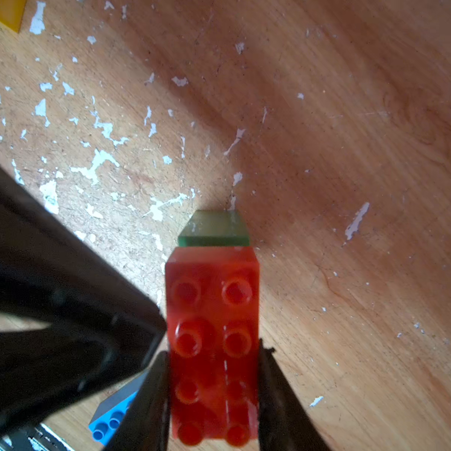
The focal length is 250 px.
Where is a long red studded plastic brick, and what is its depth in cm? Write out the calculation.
Pixel: (211, 276)
Endpoints: (170, 346), (258, 346)
Size in the image = 258 - 170 = 88 px
Physical size ≈ 2.9 cm
Distance = focal length · physical size / size in the image = 250 · 2.9 / 88 = 8.2 cm
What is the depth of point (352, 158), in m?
0.174
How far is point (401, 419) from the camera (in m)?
0.202
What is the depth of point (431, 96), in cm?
16.7
